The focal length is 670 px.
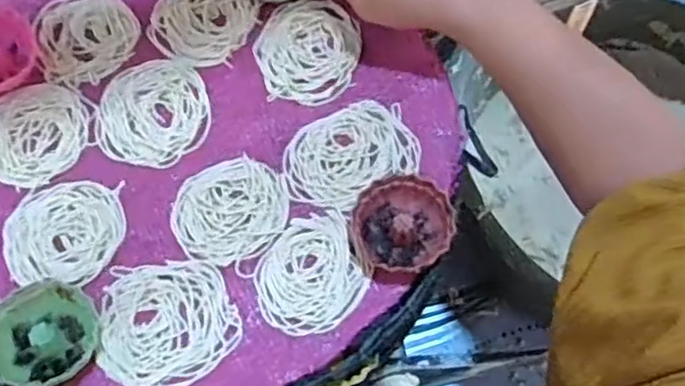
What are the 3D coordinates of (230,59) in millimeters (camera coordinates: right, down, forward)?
(-79, -94, 478)

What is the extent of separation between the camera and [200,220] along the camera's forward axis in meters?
0.425

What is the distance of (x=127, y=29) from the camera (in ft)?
1.599

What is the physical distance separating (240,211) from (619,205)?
228 mm

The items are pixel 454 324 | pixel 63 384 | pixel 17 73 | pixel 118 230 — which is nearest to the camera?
pixel 63 384

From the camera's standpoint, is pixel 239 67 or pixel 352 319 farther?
pixel 239 67

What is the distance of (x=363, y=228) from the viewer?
1.363 ft

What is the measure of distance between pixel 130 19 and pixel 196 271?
202 millimetres

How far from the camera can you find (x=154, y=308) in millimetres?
399

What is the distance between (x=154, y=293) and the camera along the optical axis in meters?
0.404

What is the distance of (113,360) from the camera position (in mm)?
384

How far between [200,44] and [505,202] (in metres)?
0.374

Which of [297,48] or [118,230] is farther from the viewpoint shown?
[297,48]

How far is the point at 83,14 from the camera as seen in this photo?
0.489 m

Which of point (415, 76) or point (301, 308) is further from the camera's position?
point (415, 76)

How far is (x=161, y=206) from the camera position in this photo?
433 millimetres

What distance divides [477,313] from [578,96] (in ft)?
1.148

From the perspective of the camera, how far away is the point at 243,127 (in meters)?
0.457

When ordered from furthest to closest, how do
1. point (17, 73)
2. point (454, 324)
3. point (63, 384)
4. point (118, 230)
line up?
point (454, 324) → point (17, 73) → point (118, 230) → point (63, 384)

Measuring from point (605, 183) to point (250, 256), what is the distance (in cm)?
22.5

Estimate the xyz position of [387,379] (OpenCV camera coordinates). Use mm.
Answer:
(42, 174, 618)

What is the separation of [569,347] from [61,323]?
0.299 m

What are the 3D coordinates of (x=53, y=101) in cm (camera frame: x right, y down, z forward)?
(-19.9, -6.3, 46.3)
